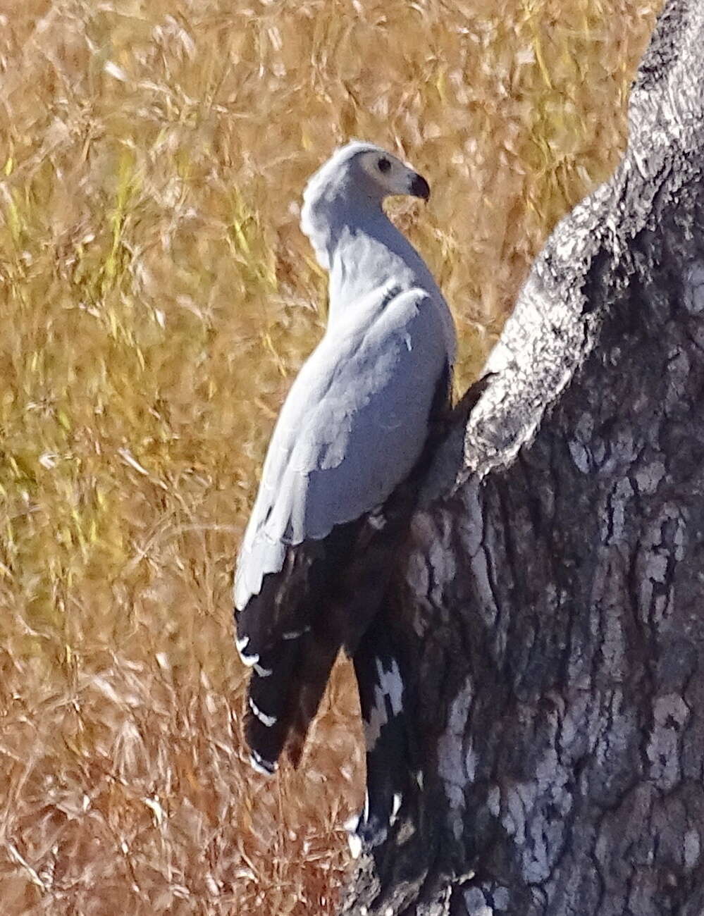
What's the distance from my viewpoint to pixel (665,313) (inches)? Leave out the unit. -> 53.8
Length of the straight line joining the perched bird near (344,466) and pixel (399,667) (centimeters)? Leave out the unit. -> 16.3
